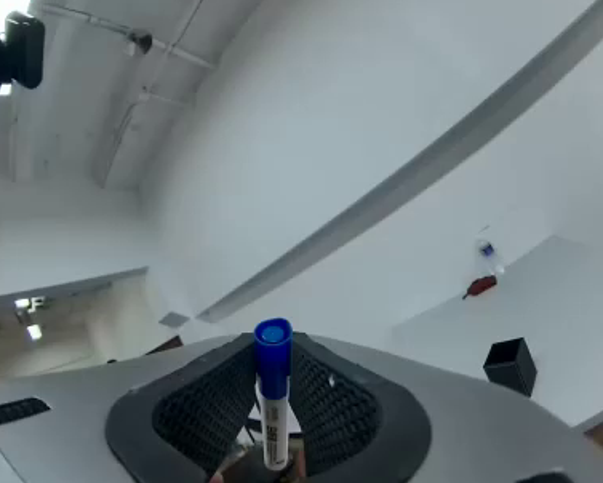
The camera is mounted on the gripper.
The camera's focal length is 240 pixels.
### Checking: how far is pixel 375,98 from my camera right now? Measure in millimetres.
915mm

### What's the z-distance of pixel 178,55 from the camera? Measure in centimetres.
105.0cm

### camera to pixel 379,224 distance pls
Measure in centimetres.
113.1cm

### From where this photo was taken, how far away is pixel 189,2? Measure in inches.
33.5in

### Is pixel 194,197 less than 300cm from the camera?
yes

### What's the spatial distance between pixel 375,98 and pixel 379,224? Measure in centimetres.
56.4cm

